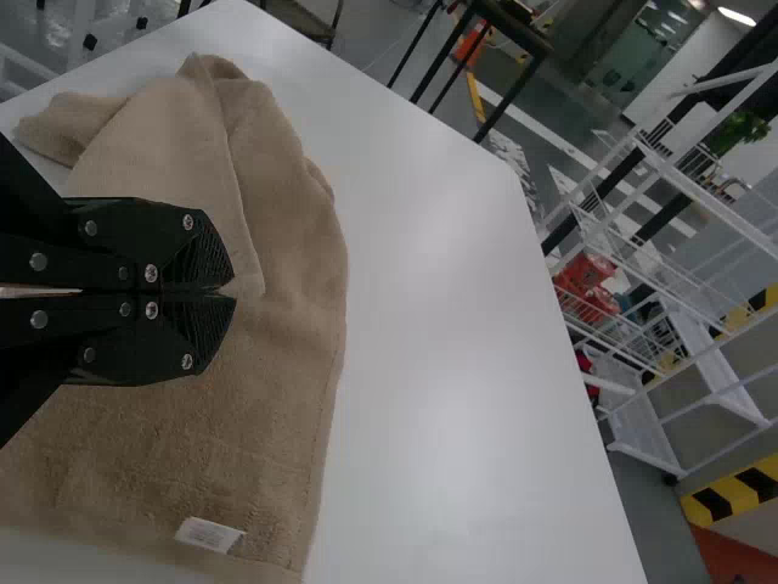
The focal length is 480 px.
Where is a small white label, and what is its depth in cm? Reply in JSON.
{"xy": [210, 534], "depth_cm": 23.2}
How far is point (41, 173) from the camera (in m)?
0.330
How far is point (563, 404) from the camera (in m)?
0.483
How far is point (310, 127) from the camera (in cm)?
60.6
